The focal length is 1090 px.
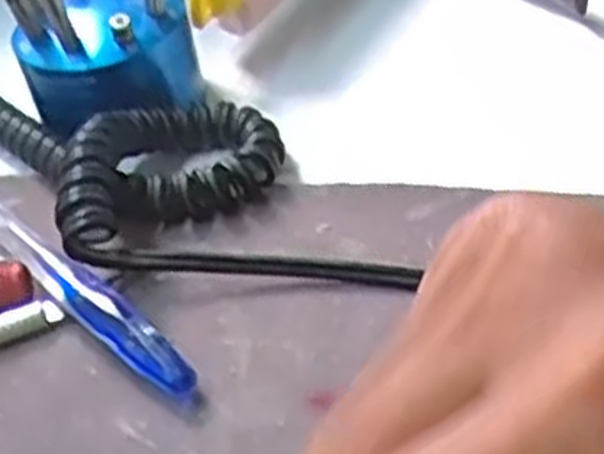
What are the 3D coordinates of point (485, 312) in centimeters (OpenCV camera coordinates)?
(2.4, 1.1, 14.2)

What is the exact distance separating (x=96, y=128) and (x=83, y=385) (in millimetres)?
82

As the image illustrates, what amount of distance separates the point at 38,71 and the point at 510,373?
0.879 ft

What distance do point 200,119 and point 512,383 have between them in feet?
0.801

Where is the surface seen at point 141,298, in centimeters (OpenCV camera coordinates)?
(-4.6, 2.0, 31.6)

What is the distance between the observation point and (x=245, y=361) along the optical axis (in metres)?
0.290

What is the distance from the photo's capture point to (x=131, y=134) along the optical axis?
0.352 m

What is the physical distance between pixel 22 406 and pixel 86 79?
0.386 feet

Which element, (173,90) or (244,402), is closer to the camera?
(244,402)

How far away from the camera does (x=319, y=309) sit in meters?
0.303

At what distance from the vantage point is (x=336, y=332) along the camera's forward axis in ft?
0.970

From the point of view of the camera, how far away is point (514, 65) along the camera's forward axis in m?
0.442

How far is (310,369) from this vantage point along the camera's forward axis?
0.287m

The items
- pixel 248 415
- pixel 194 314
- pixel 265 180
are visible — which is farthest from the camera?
pixel 265 180

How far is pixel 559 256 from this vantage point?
140mm

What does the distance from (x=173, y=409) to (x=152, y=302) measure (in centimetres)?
4.3

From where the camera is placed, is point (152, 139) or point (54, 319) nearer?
point (54, 319)

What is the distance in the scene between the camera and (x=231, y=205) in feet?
1.104

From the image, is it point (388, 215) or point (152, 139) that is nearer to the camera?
point (388, 215)

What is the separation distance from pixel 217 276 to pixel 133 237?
3.7cm

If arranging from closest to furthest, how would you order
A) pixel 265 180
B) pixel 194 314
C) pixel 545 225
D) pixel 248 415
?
1. pixel 545 225
2. pixel 248 415
3. pixel 194 314
4. pixel 265 180

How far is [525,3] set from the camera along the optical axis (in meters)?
0.411

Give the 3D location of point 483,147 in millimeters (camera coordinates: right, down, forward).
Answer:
(82, -36, 489)
